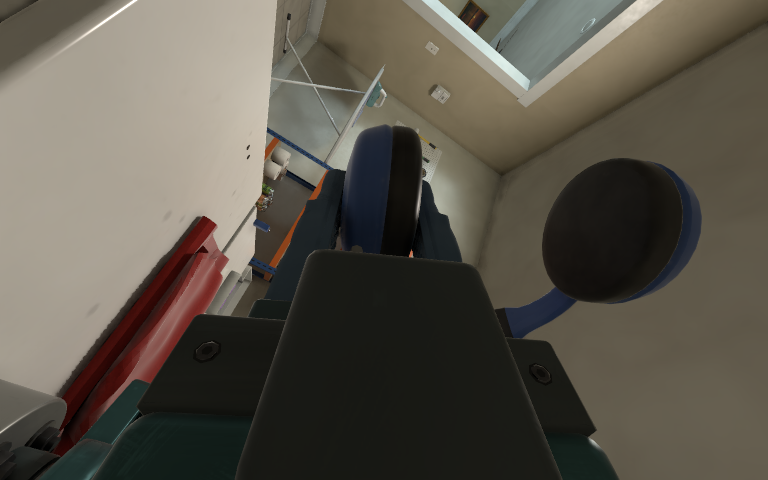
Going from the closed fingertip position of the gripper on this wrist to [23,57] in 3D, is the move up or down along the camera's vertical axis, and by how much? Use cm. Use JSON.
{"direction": "up", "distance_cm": 5.1}

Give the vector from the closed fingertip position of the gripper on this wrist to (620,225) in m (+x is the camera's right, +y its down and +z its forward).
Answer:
(0.114, 0.023, -0.031)

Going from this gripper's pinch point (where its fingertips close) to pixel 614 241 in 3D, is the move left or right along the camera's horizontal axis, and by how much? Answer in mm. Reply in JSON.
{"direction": "right", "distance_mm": 113}

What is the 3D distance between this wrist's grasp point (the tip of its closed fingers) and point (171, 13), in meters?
0.174

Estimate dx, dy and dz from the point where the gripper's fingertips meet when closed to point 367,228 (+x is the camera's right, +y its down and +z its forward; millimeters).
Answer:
(-3, 25, -50)

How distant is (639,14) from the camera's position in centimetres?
193.7

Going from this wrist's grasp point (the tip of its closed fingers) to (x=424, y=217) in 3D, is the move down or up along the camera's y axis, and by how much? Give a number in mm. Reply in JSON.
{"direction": "down", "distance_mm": 20}

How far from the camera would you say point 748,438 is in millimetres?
1069

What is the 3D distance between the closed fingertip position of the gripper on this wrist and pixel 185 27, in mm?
181

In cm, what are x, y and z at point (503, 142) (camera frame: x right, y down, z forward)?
(133.1, -108.6, 321.5)

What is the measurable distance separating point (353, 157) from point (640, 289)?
146 millimetres

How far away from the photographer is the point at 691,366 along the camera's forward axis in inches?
51.01

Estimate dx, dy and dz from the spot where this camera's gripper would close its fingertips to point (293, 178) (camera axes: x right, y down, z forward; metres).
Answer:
(-0.784, -0.505, 2.345)

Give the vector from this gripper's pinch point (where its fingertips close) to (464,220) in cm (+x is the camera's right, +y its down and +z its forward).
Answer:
(89.9, -18.7, 304.4)

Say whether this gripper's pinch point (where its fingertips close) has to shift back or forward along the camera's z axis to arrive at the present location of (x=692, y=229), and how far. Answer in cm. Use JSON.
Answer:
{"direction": "back", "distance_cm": 4.3}

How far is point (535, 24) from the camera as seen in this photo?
5443 millimetres

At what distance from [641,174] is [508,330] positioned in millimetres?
144

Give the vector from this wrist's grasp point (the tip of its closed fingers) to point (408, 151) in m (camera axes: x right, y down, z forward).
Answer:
(0.013, -0.006, -0.050)

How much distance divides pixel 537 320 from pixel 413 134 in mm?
177

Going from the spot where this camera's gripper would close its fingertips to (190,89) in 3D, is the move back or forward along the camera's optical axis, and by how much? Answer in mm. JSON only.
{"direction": "forward", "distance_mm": 76}
